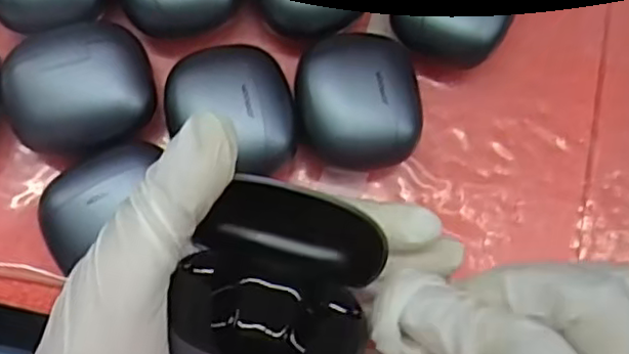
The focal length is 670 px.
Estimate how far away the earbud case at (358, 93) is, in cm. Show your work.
Opposite edges: (358, 33), (358, 170)
Real size ~ 5.7 cm
Apparent size = 170 - 33 = 137 px
Depth = focal length * real size / apparent size = 670 * 5.7 / 137 = 27.9 cm
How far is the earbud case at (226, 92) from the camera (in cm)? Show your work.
Opposite edges: (163, 109), (293, 109)
Real size ~ 5.3 cm
Apparent size = 293 - 163 = 130 px
Depth = focal length * real size / apparent size = 670 * 5.3 / 130 = 27.3 cm
